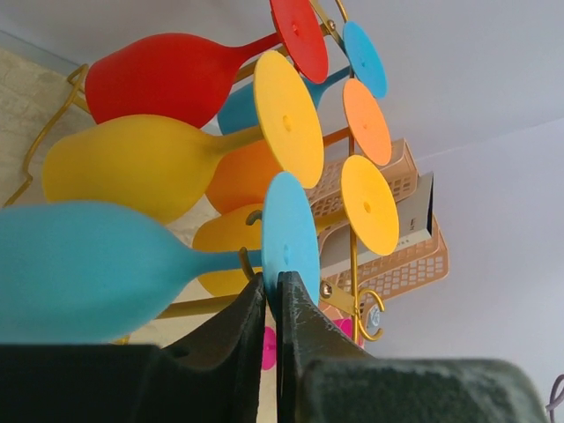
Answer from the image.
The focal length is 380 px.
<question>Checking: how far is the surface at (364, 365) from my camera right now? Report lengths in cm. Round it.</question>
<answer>Roughly 3 centimetres from the viewpoint.</answer>
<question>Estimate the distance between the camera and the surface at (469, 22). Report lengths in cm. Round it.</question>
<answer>I'd say 51 centimetres.</answer>
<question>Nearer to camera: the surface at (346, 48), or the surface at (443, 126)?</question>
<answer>The surface at (346, 48) is in front.</answer>
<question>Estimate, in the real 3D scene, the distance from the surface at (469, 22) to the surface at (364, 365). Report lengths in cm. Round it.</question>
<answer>That's roughly 61 centimetres.</answer>
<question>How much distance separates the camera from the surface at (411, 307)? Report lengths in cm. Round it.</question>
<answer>About 101 centimetres.</answer>
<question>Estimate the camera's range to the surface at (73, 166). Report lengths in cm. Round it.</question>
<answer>The depth is 23 centimetres.</answer>
